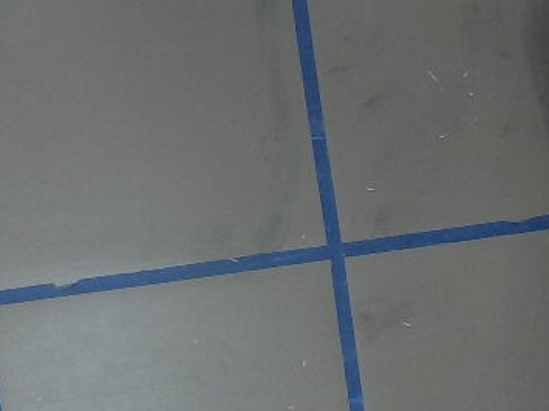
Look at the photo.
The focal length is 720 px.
What's the as-the-crow-flies distance from the spot at pixel (144,76) to the spot at pixel (269,396), in m?
=> A string stretched from the spot at pixel (144,76) to the spot at pixel (269,396) would measure 0.23 m.
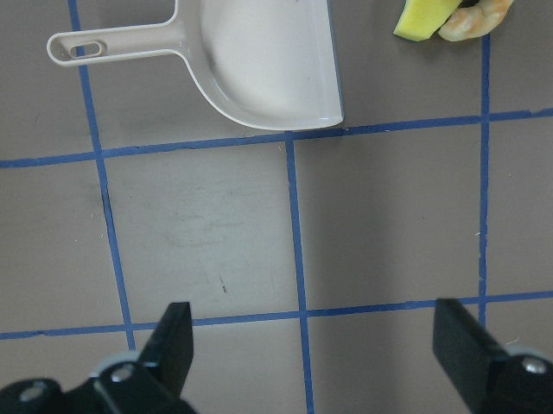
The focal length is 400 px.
What's the as-the-crow-flies distance from the spot at pixel (274,113) to the spot at pixel (409,372), in m?
=> A string stretched from the spot at pixel (274,113) to the spot at pixel (409,372) would measure 0.39 m.
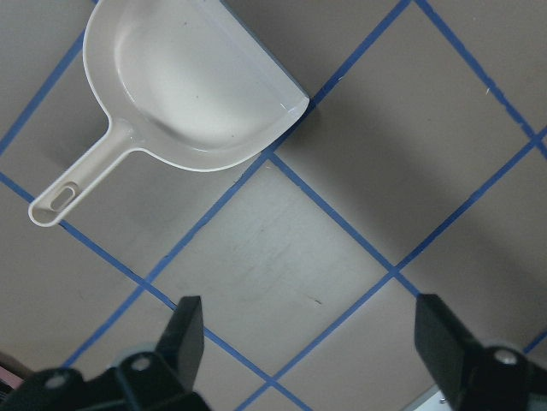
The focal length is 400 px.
What's the as-the-crow-flies distance from the spot at pixel (455,185) to the spot at pixel (207,98), in m?
=> A string stretched from the spot at pixel (455,185) to the spot at pixel (207,98) would measure 0.33 m.
